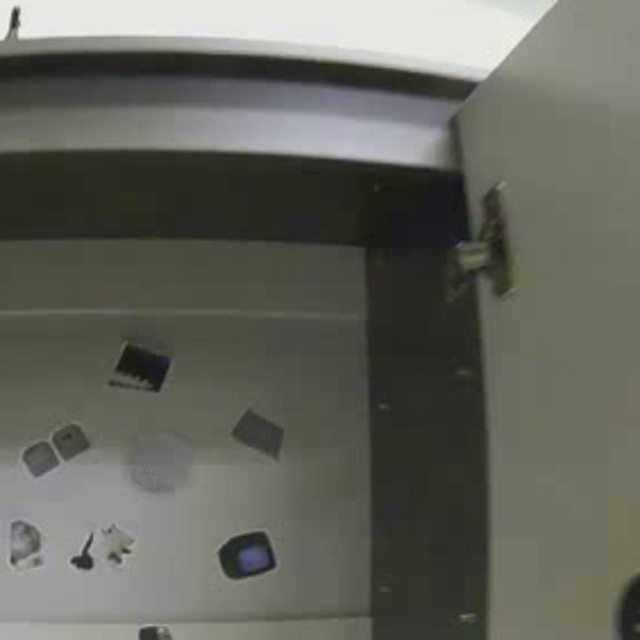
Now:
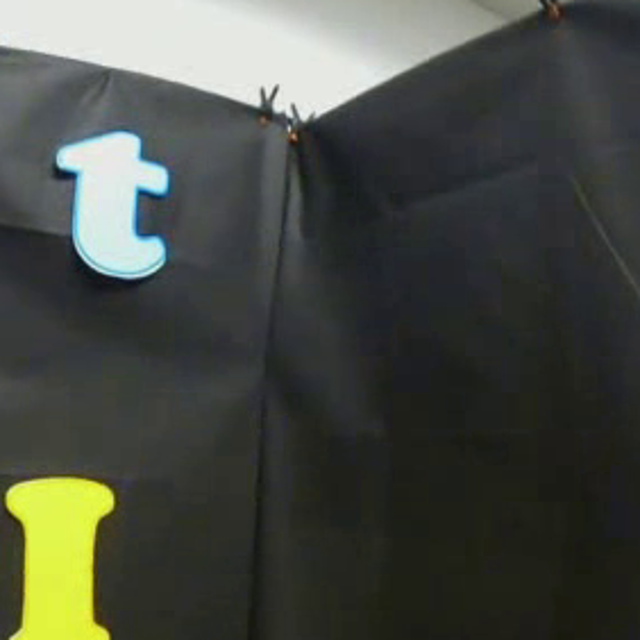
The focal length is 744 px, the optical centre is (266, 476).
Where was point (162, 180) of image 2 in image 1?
hidden
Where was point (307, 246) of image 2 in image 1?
out of view
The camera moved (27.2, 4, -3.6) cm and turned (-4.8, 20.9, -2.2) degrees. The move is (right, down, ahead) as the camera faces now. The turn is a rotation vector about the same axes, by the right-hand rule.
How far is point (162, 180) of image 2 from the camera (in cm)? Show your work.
In image 1: hidden, so can't triangulate
Depth by eye ≈ 117.0 cm
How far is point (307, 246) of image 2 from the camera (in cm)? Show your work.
In image 1: out of view, so can't triangulate
Depth by eye ≈ 130.6 cm
